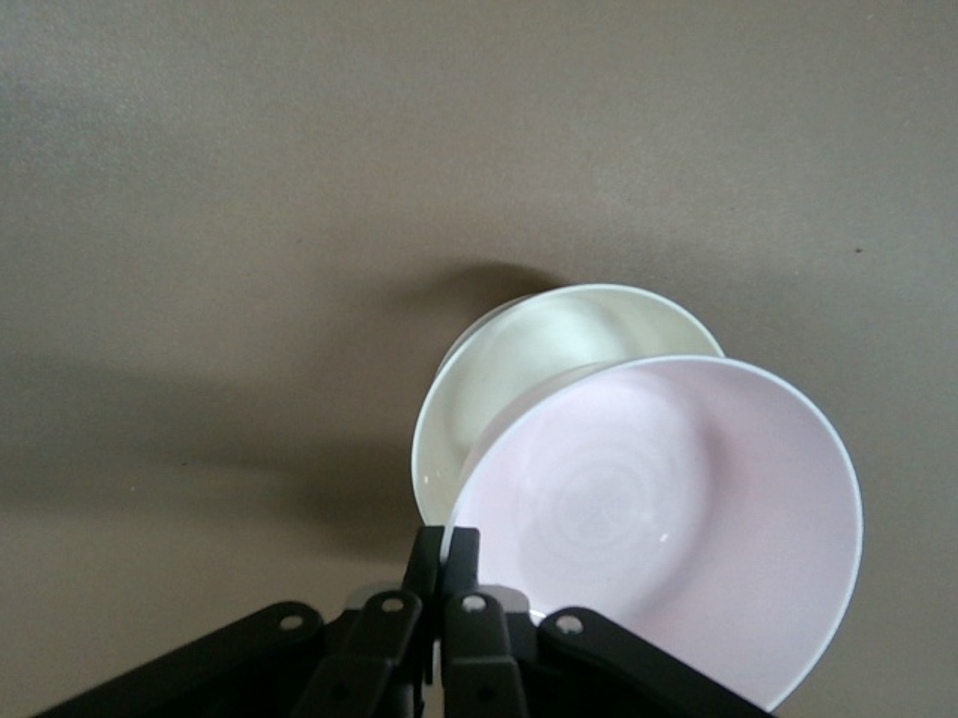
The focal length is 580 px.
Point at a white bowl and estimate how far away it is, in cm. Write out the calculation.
Location: (544, 335)
Edges: (412, 451), (664, 297)
Apparent size = √((664 − 412)² + (451 − 297)²) = 295 px
True size ≈ 10.7 cm
Depth = focal length × true size ÷ apparent size = 580 × 10.7 ÷ 295 = 21.0 cm
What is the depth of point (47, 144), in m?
0.180
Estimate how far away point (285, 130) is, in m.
0.193
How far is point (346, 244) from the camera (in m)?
0.207
